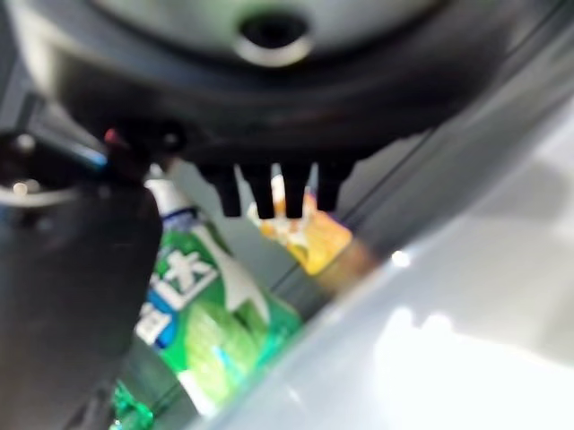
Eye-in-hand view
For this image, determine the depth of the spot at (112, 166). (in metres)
Depth: 0.060 m.
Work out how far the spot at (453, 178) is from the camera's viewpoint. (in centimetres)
Its depth is about 14.3 cm.
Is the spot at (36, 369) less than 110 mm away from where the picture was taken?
yes
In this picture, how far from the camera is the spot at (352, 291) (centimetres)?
Approximately 10.3 cm.
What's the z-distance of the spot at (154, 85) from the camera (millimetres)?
48 mm from the camera.
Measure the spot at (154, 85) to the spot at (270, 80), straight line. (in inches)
~0.8 in
